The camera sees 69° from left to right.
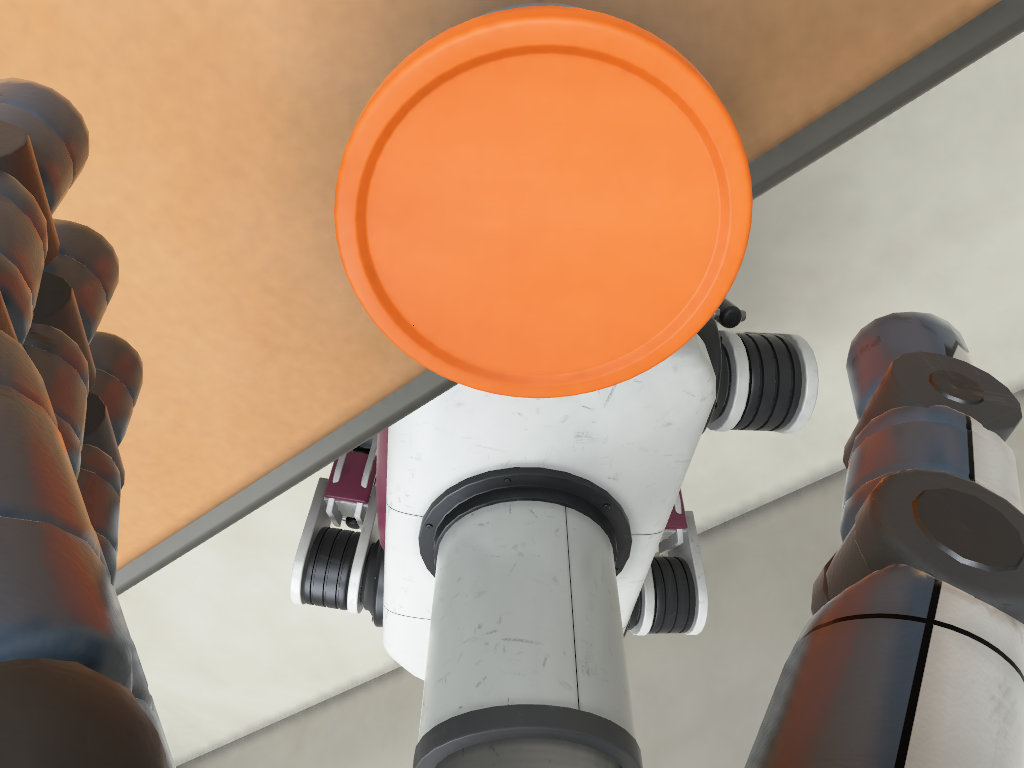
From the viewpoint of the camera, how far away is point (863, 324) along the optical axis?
1.209 metres

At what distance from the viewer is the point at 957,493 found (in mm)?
93

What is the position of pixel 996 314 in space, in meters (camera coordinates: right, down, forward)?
(0.782, -0.112, 1.195)

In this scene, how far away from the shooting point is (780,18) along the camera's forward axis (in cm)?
18.7

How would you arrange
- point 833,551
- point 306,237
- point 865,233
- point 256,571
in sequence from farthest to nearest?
point 256,571 → point 833,551 → point 865,233 → point 306,237

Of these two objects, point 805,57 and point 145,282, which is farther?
point 145,282

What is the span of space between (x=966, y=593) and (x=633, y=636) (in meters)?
1.493

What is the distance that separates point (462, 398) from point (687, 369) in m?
0.176

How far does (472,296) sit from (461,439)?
1.436 feet

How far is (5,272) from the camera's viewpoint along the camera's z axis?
3.07 inches

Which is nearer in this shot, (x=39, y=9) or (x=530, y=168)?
(x=530, y=168)

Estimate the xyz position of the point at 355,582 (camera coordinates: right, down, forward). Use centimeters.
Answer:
(-17.5, 22.3, 83.0)

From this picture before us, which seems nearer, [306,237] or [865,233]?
[306,237]

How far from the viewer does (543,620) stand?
536mm

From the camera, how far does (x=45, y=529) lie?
5.1 cm

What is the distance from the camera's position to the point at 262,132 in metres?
0.206

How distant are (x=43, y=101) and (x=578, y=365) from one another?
126 millimetres

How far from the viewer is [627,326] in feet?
0.608

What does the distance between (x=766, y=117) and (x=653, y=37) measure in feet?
0.233

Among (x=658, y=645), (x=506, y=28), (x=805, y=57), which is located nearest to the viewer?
(x=506, y=28)

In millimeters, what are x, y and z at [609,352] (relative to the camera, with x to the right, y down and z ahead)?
(25, -8, 190)

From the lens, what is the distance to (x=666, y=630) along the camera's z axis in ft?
2.875

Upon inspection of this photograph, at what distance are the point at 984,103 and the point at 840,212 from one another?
0.708 feet
